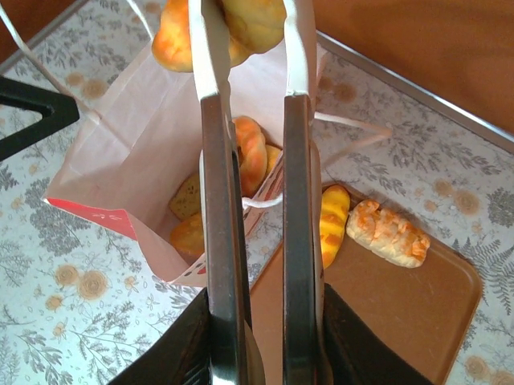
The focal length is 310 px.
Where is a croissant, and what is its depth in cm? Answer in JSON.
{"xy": [379, 230], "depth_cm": 41.7}
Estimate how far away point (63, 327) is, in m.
0.42
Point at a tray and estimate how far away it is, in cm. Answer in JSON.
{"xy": [418, 309], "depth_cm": 42.6}
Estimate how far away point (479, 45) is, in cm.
45.5
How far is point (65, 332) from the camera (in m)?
0.42
